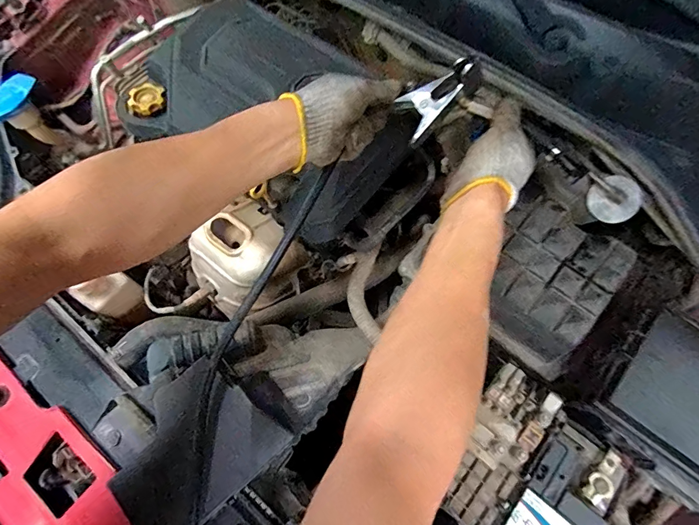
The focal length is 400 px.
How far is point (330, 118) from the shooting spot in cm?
40.8

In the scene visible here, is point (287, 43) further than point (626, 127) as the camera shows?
Yes

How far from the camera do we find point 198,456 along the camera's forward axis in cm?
46.3

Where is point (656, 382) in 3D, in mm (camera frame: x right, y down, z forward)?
(363, 142, 470)

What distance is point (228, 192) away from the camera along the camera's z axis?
38.7 cm

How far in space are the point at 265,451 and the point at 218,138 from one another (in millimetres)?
356

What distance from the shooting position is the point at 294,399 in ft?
1.727

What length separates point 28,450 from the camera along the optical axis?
1.760 feet

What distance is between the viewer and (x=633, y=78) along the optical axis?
1.576 feet

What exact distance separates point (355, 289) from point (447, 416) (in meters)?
0.340

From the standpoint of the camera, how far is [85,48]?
882mm

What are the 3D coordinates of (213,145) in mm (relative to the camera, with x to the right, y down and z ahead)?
(-127, -109, 370)

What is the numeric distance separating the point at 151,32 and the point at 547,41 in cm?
75.4

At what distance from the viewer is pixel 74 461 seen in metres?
0.538

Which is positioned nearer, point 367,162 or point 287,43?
point 367,162

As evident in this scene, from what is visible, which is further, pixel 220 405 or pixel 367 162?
pixel 367 162

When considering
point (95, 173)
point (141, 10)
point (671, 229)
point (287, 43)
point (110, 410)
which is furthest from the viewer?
point (141, 10)

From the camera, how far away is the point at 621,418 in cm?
47.1

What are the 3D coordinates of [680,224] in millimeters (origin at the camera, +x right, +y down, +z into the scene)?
(387, -44, 464)

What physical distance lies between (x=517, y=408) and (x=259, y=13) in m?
0.677

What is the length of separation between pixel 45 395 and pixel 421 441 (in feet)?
1.786

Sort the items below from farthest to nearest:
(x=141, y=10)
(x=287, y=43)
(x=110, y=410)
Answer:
(x=141, y=10) > (x=287, y=43) > (x=110, y=410)

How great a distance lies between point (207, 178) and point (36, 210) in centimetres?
13.1
